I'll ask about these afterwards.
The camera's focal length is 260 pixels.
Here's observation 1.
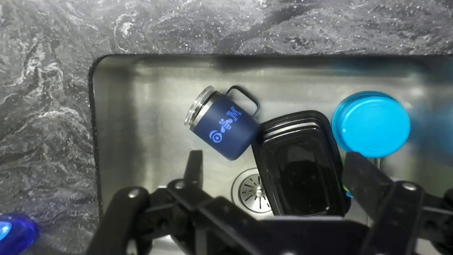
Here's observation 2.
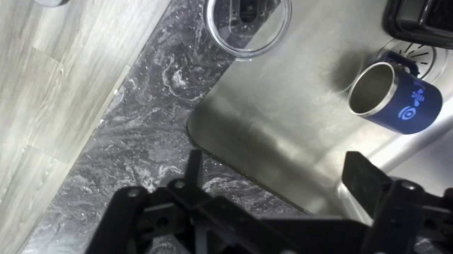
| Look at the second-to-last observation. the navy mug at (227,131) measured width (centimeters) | 12.1 |
